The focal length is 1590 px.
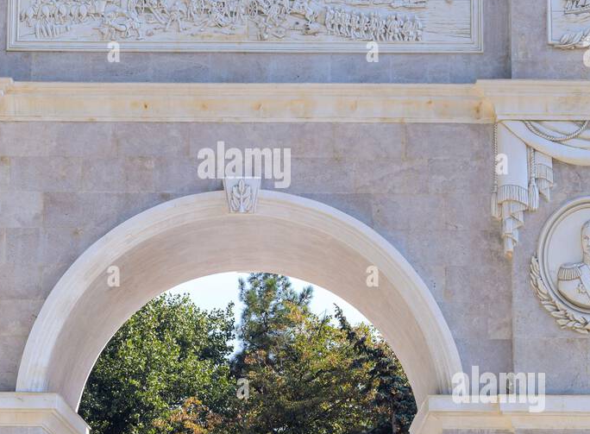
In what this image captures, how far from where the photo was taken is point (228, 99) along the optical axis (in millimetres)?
19536

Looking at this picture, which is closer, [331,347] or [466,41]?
[466,41]

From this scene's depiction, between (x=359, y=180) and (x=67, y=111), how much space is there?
370 cm

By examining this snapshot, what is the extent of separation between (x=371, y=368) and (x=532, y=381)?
89.2 feet

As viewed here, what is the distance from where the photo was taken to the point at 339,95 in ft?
64.1

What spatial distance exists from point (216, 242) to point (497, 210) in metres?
3.85

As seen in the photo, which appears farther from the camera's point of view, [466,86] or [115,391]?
[115,391]

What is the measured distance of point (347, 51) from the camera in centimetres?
1980

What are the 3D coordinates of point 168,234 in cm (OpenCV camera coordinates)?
(-158, 22, 1987)

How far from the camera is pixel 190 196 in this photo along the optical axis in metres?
19.5

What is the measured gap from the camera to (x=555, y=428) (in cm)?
1881

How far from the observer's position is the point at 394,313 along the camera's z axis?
21.1 meters

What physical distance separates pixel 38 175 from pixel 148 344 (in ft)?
98.7

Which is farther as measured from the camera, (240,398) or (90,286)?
(240,398)

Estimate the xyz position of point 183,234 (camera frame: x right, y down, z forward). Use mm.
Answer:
(-1416, 219, 20155)

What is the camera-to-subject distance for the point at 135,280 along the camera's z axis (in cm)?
2117

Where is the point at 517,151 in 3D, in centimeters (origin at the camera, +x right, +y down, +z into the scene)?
(271, -80, 1947)

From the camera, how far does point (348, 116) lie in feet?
64.5

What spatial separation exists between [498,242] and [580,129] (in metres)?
1.70

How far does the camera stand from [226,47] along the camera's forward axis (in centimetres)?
1978

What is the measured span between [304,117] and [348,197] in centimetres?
111
